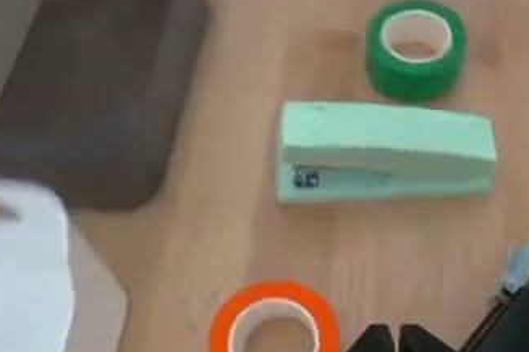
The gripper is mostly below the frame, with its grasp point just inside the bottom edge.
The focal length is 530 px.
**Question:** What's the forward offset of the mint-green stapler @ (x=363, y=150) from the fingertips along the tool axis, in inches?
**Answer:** 6.4 inches

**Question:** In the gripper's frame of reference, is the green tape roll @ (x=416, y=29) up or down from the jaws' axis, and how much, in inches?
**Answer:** up 2.9 inches

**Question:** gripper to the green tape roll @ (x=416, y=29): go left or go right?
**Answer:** right

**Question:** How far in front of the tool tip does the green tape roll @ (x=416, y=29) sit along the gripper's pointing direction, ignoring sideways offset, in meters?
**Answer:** 0.253 meters

